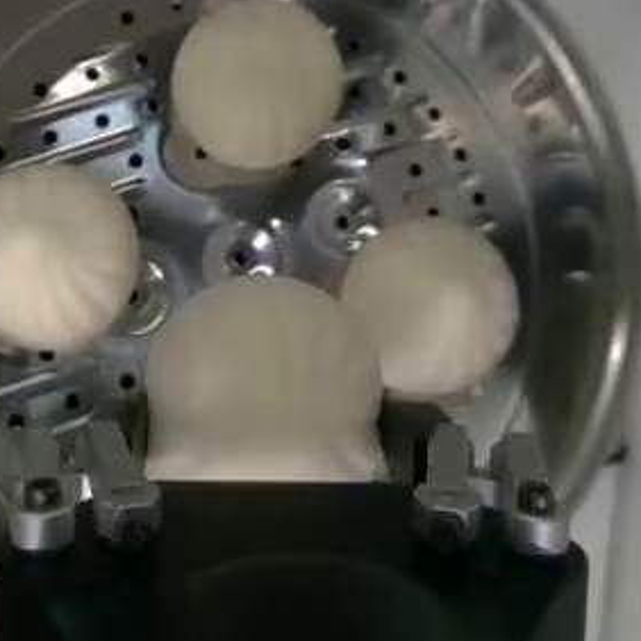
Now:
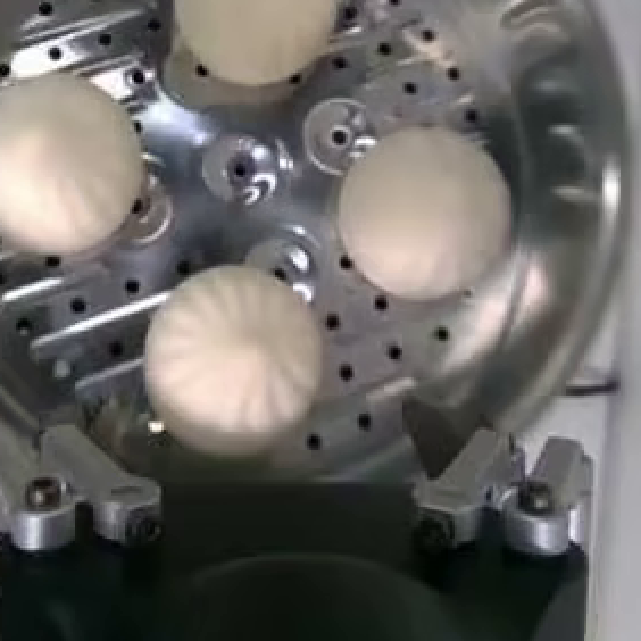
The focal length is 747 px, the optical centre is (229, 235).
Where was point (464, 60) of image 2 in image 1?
[471, 140]
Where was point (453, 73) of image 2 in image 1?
[459, 154]
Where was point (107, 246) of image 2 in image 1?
[102, 340]
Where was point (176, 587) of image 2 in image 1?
on the gripper
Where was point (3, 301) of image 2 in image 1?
out of view
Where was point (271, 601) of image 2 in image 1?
on the gripper
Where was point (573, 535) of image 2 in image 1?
on the gripper
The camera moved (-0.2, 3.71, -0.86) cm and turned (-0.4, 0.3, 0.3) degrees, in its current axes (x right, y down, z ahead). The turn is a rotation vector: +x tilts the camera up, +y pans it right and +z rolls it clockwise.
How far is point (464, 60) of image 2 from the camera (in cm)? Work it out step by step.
Same point in image 1: (471, 140)
Lens distortion: small
Corrected for the turn = (471, 140) rotated by (0.4, -0.3, -0.3) degrees = (466, 134)
Shift in y = 134 − 60 = 74 px
Pixels from centre = 134 − 235 = -101 px
Depth = (focal length × move down − pixels from centre × move ahead) ÷ shift = (747 × 3.71 − (-101) × (-0.86)) ÷ 74 = (2771.37 − 86.86) ÷ 74 = 2684.51 ÷ 74 = 36.3 cm
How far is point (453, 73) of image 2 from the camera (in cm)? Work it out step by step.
Same point in image 1: (459, 154)
Lens distortion: small
Corrected for the turn = (459, 154) rotated by (0.4, -0.3, -0.3) degrees = (454, 148)
Shift in y = 148 − 73 = 75 px
Pixels from centre = 148 − 235 = -87 px
Depth = (focal length × move down − pixels from centre × move ahead) ÷ shift = (747 × 3.71 − (-87) × (-0.86)) ÷ 75 = (2771.37 − 74.82) ÷ 75 = 2696.55 ÷ 75 = 36.0 cm
